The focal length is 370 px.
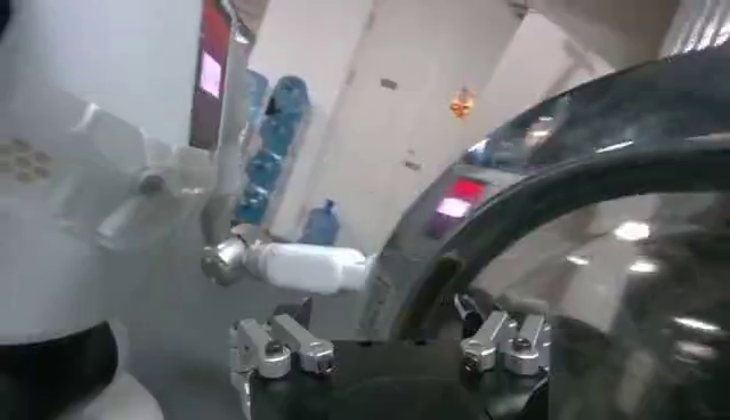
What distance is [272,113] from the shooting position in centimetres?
230.1

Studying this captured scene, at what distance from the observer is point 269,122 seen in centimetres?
230.1
